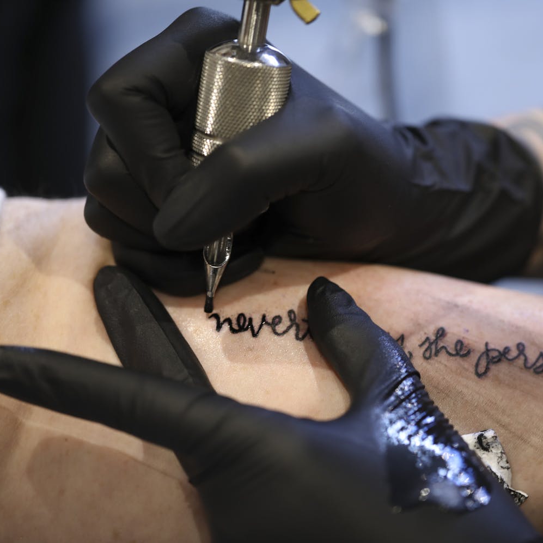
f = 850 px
Query: Estimate depth: the ink-stained paper towel.
Result: Around 29.1 centimeters.
Query: Estimate depth: the chrome tattoo grip @ (237,94).
Result: Around 26.0 centimeters.
Query: Estimate depth: the black nitrile glove @ (296,176).
Result: Around 27.4 centimeters.
Query: How broad is the chrome tattoo grip @ (237,94)?
Result: Around 2.5 centimeters.
